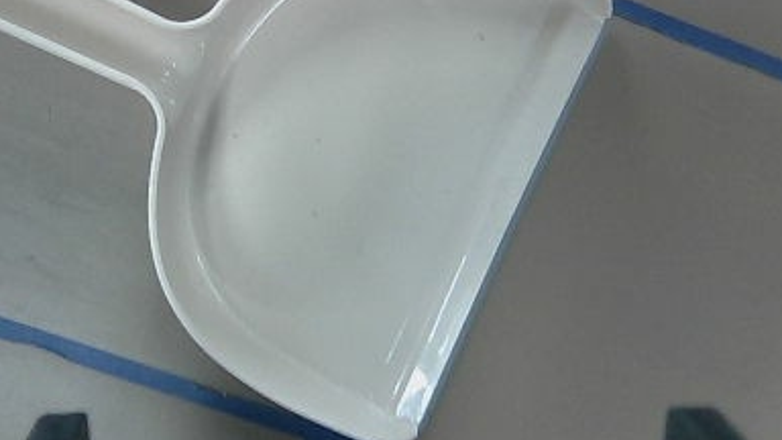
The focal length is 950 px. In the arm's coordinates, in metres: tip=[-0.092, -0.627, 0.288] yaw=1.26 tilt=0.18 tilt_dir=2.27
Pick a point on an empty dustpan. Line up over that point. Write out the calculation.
Empty dustpan: pixel (373, 190)
Spot straight below the gripper: (288, 238)
Error right in the picture ~ 0.039 m
Error up in the picture ~ 0.021 m
Picture right, in the arm's axes = (cos(yaw), sin(yaw)) = (cos(1.26), sin(1.26)) = (0.306, 0.952)
Picture up, in the arm's axes = (-sin(yaw), cos(yaw)) = (-0.952, 0.306)
Move = error right * picture right + error up * picture up = 0.039 * (0.306, 0.952) + 0.021 * (-0.952, 0.306) = (-0.008, 0.044) m
Goal = tip + move = (-0.092, -0.627) + (-0.008, 0.044) = (-0.100, -0.583) m
Length of the move = sqrt((-0.008)**2 + 0.044**2) = 0.045 m
Already lined up (within 0.02 m)? 0.045 >= 0.02, so no
